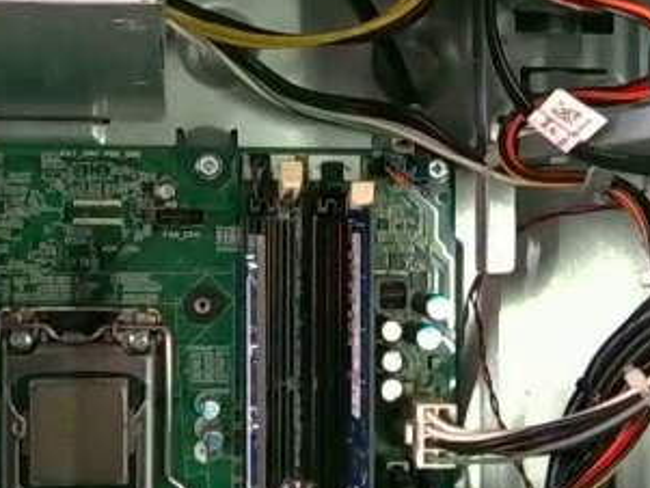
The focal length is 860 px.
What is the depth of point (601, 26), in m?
0.282
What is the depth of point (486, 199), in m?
0.278
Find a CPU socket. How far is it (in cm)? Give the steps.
Location: (87, 372)
Endpoints: (1, 424), (160, 424)
Apparent size = 160 - 1 = 159 px
Physical size ≈ 4.8 cm
Distance = focal length × physical size / apparent size = 860 × 4.8 / 159 = 26.0 cm
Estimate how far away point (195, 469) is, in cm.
26.6
